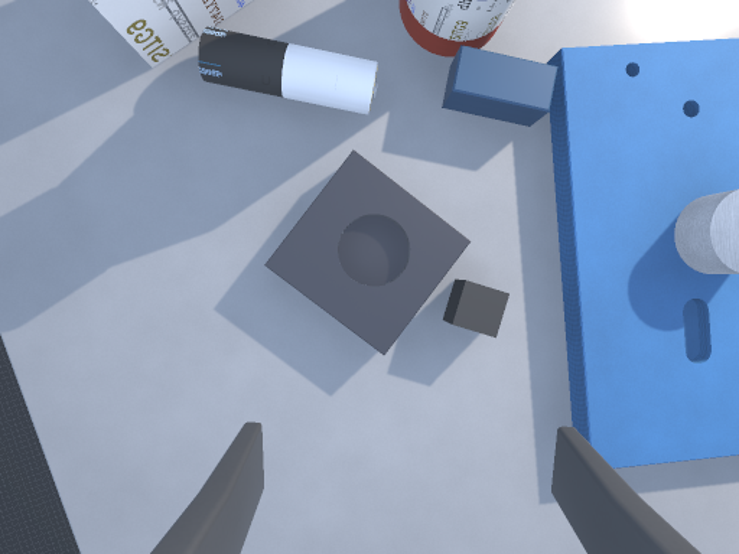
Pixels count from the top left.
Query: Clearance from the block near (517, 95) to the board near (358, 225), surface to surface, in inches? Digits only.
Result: 1.7
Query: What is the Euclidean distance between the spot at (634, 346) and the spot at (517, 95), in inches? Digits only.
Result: 4.6
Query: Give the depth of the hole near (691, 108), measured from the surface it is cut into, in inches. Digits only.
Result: 0.3
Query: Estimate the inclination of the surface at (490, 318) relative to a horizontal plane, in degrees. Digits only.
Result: 0
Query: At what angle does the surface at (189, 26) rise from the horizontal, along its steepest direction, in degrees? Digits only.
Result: 90
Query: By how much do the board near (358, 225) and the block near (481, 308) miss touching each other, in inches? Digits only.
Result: 0.3
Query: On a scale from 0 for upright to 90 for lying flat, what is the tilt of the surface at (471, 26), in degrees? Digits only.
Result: 0
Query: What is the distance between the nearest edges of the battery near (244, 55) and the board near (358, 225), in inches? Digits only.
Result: 0.7
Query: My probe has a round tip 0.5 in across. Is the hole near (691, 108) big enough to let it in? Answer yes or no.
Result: No
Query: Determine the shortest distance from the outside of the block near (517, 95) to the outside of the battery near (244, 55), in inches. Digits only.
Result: 1.2
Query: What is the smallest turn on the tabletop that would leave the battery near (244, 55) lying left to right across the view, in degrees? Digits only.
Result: 10
